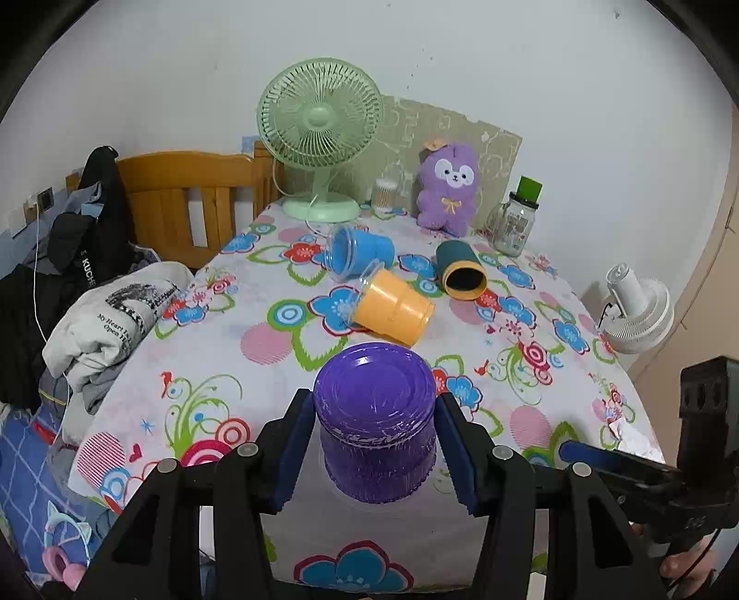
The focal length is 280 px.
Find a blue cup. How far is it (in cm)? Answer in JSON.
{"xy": [350, 250], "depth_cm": 35.9}
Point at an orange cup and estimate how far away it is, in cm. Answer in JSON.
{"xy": [388, 307], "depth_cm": 28.0}
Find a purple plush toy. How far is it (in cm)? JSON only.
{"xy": [447, 205], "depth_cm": 56.2}
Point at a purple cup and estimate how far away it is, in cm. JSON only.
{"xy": [375, 392], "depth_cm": 11.5}
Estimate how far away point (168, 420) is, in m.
0.190
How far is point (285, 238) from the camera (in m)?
0.462
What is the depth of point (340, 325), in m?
0.321
